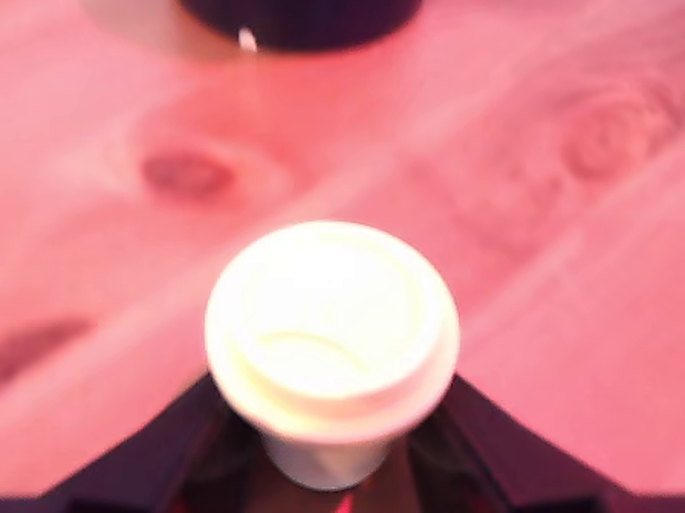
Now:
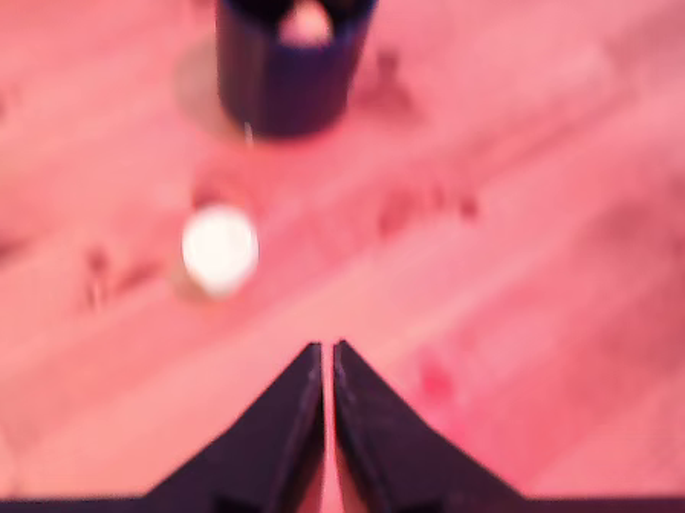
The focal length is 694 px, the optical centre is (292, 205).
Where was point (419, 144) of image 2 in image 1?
[585, 29]
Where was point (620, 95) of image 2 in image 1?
out of view
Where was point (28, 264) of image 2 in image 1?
out of view
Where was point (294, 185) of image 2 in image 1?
[364, 121]
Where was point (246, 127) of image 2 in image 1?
[242, 33]
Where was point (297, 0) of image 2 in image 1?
out of view
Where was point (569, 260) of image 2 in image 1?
out of view
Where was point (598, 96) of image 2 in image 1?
out of view
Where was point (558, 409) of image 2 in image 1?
out of view
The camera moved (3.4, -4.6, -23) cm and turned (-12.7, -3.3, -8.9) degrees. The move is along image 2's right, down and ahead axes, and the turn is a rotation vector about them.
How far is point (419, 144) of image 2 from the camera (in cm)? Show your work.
In image 1: (585, 29)
Lens distortion: small
Without the rotation = (585, 29) rotated by (12.7, 3.3, 8.9) degrees = (699, -97)
Parallax in x = 699 − 419 = 280 px
Pixels from centre = 699 − 292 = 407 px
Depth = (focal length × move right − pixels from centre × move ahead) / parallax = (694 × 3.4 − 407 × (-23)) / 280 = (2359.6 − (-9361)) / 280 = 11720.6 / 280 = 41.9 cm
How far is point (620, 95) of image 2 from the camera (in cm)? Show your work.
In image 1: out of view, so can't triangulate
Depth ≈ 44.9 cm
